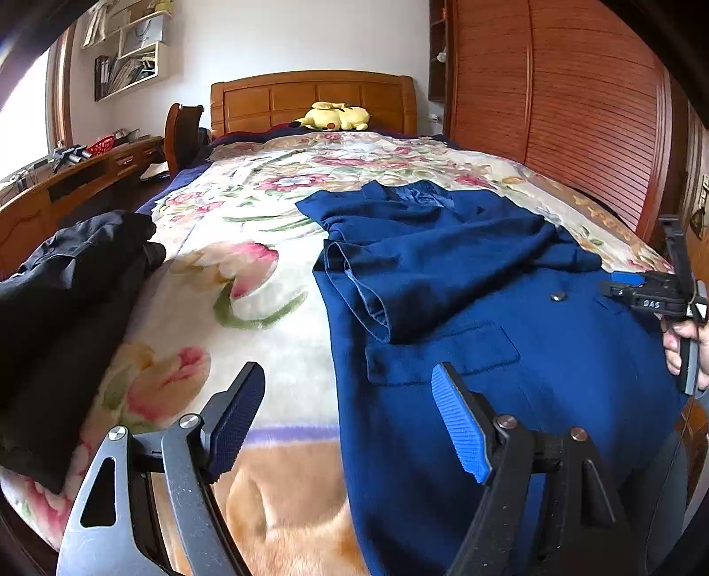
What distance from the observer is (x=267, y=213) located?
47.4cm

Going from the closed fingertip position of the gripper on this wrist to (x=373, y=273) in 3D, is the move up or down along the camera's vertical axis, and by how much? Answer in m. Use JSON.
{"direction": "up", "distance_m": 0.057}

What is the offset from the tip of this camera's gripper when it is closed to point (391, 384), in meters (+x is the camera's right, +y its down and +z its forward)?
(0.030, 0.024, 0.047)

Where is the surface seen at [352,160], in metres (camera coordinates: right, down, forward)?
(0.020, -0.518, 0.940)

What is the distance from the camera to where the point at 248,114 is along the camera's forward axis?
55.70 inches

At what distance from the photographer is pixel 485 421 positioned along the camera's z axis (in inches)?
2.76

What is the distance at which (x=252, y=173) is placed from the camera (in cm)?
77.4

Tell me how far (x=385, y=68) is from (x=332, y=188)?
1706 millimetres

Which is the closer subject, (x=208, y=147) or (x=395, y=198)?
(x=395, y=198)

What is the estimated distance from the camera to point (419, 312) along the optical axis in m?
0.221

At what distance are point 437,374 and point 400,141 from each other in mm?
1641

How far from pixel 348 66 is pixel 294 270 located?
194.4cm

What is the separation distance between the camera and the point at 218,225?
1.431 ft

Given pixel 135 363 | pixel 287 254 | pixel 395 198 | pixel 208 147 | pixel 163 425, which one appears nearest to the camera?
pixel 163 425

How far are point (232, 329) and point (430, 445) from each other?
0.195 metres

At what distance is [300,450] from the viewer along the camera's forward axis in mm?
134

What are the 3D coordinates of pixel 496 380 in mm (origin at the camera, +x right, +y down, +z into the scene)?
(109, 60, 172)

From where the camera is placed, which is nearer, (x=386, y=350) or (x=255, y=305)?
(x=386, y=350)

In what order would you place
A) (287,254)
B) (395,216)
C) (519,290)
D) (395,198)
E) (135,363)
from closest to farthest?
(135,363), (519,290), (287,254), (395,216), (395,198)

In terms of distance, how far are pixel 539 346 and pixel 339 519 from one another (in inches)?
7.81

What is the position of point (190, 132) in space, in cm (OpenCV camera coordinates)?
(-79.3, -83.5, 103.0)

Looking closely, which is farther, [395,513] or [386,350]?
[386,350]

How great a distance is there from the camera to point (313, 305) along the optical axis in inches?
10.63

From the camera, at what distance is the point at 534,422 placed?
13.6 centimetres

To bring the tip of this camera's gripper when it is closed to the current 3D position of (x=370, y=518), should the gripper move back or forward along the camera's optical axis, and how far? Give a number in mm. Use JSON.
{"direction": "back", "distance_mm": 33}

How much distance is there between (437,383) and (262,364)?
14.2cm

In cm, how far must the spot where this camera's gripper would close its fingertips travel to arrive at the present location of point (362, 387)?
4.7
